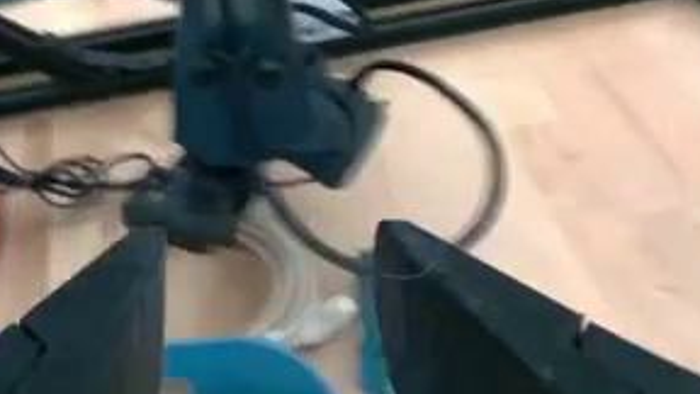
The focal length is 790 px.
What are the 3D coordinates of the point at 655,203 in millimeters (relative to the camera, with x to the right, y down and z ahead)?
(189, 2, 555)

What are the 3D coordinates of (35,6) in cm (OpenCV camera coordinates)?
(-29.9, -18.1, 70.1)

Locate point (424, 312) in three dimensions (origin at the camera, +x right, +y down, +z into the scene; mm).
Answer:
(8, 12, 92)

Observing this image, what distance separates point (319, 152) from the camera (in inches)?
17.03

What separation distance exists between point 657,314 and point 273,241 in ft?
0.738

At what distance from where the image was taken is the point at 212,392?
14.17 inches

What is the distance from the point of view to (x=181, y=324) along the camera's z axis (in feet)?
1.578

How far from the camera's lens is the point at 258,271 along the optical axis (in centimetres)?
50.9

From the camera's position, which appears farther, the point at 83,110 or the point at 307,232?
the point at 83,110

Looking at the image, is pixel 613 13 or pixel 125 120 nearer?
pixel 125 120

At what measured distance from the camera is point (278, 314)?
1.596 ft

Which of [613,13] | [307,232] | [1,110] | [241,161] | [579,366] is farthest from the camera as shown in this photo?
[613,13]

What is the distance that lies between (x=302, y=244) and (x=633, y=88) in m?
0.282

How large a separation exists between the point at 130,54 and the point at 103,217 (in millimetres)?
171

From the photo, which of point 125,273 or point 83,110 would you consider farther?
point 83,110

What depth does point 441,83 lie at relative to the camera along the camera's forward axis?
626mm

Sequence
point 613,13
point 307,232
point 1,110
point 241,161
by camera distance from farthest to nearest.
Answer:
point 613,13 > point 1,110 > point 307,232 > point 241,161

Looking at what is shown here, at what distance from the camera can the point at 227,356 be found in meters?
0.347

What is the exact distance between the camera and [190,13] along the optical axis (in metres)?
0.356

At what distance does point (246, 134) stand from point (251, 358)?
98mm

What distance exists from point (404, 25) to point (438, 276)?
0.584 meters

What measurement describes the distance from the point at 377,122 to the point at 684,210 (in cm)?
21.7

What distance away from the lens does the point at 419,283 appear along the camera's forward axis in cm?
9.2
